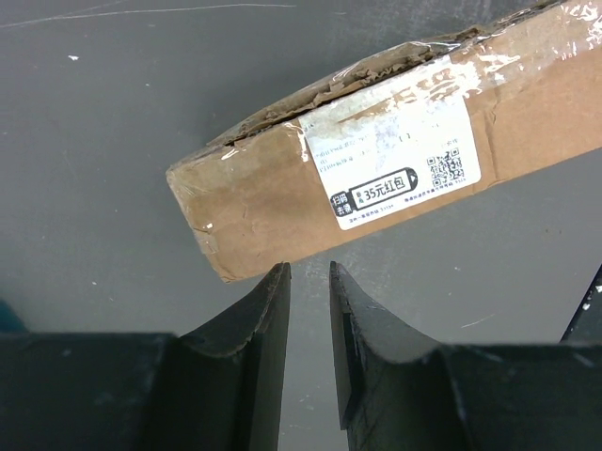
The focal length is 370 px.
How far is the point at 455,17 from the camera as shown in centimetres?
22.7

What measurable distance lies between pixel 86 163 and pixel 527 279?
0.34 m

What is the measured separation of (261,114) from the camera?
18.4cm

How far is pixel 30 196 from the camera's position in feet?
0.91

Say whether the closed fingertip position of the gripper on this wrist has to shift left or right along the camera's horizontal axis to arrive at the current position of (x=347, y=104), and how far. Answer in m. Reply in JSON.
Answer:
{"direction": "right", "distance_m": 0.019}

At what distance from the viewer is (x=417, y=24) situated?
230mm

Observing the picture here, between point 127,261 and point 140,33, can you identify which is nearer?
point 140,33

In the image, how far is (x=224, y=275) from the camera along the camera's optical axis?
0.674 ft

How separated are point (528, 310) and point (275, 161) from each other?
0.24 m

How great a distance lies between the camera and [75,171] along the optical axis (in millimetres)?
270

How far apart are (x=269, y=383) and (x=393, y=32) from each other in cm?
22.8

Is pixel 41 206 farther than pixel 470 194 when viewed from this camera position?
Yes

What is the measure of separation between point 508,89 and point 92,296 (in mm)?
324

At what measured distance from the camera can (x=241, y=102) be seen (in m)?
0.25

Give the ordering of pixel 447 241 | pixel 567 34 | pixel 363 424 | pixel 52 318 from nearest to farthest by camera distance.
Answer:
pixel 363 424, pixel 567 34, pixel 447 241, pixel 52 318

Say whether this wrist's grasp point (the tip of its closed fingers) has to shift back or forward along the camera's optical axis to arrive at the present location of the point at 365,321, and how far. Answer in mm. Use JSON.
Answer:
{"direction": "back", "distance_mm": 62}

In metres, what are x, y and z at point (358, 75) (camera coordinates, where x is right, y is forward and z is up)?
(0.026, 0.177, 0.073)

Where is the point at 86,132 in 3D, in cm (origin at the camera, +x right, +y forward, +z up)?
(-15.7, 26.0, 6.7)

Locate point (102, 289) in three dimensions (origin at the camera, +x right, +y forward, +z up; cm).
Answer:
(-16.6, 29.9, -5.2)

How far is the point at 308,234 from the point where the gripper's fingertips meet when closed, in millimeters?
49

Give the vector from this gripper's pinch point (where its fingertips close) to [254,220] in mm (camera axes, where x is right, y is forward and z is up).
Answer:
(-28, 44, 22)

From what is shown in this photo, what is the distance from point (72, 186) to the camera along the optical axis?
273 millimetres

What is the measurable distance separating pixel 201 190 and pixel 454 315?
0.716 feet

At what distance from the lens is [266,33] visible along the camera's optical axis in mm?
236

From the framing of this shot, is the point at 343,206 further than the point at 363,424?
Yes

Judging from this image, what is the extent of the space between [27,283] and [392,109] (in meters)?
0.32

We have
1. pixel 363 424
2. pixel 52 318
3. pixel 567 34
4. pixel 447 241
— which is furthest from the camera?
pixel 52 318
